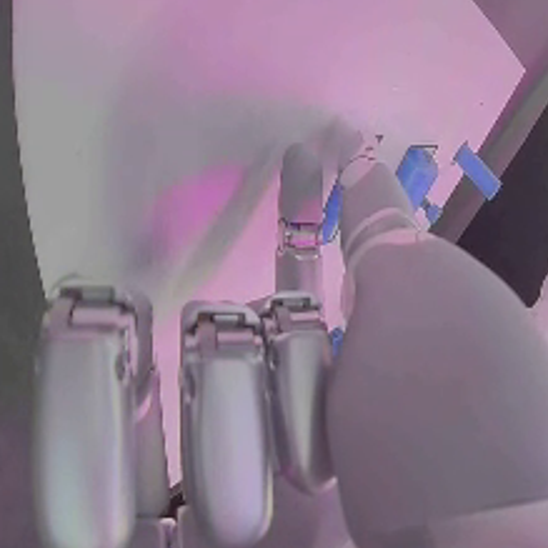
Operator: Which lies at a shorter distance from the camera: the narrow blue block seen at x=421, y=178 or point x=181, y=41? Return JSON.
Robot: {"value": "point x=181, y=41"}
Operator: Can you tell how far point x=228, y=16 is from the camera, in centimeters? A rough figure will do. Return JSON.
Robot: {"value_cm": 8}
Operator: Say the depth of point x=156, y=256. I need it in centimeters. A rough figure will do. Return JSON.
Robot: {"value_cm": 12}
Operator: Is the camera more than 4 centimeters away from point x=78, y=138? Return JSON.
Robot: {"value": true}
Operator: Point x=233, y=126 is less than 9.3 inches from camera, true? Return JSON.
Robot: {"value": true}
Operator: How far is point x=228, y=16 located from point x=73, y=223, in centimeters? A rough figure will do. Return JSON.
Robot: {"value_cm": 6}
